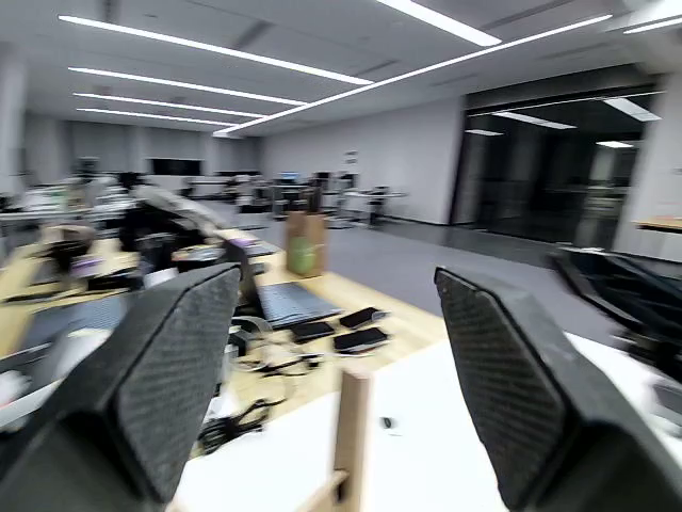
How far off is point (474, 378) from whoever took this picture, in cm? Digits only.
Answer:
7.5
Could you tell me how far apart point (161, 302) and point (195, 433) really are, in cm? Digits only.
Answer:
3.2
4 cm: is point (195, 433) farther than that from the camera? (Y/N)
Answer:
Y
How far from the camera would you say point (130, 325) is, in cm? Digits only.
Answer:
6.2
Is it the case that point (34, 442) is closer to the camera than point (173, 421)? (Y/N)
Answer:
Y
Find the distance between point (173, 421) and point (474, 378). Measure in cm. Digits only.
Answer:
6.5
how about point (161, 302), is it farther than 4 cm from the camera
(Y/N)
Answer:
Y
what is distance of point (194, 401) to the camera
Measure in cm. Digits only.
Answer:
7.3
